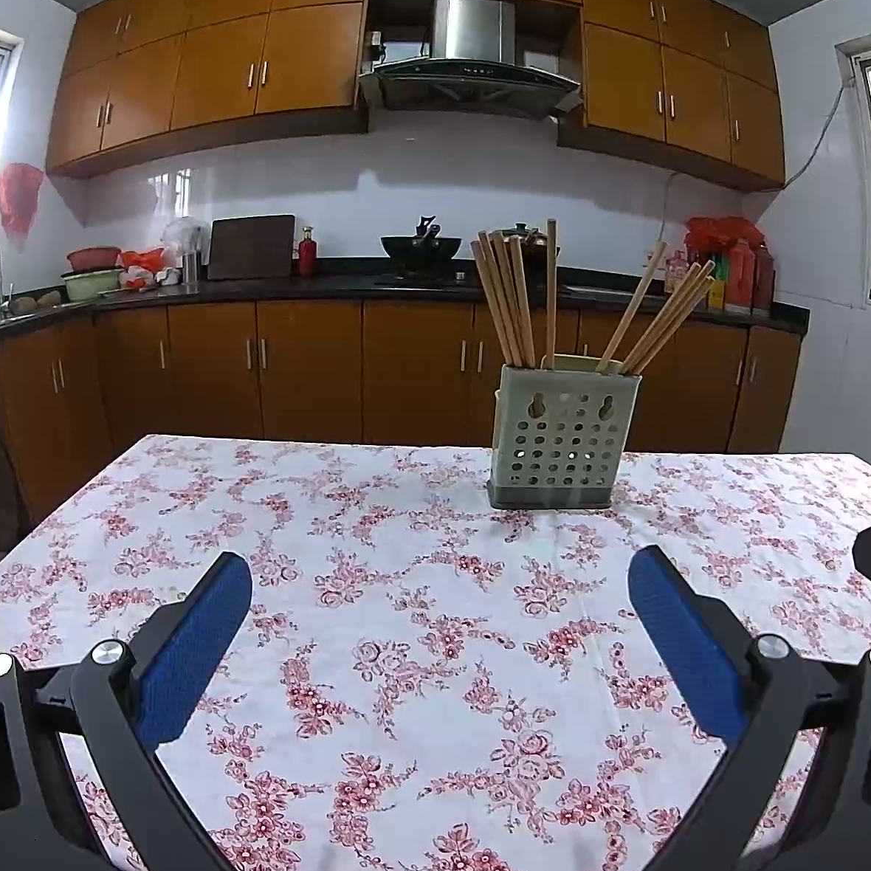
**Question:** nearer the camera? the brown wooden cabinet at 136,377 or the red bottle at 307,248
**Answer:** the brown wooden cabinet

